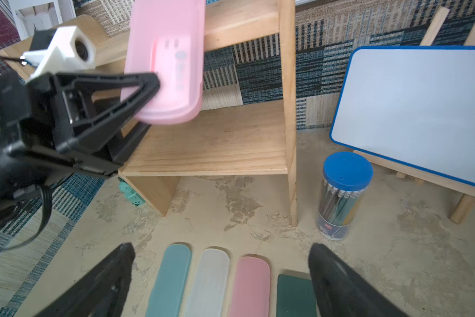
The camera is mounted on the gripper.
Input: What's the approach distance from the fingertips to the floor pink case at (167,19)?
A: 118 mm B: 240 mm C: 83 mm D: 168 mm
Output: D
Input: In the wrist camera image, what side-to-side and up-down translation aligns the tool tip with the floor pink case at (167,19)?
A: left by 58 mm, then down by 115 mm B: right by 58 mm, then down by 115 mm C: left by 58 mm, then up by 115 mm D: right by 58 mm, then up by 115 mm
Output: C
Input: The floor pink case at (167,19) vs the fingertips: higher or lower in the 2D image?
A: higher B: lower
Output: A
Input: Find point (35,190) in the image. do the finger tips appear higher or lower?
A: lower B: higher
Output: A
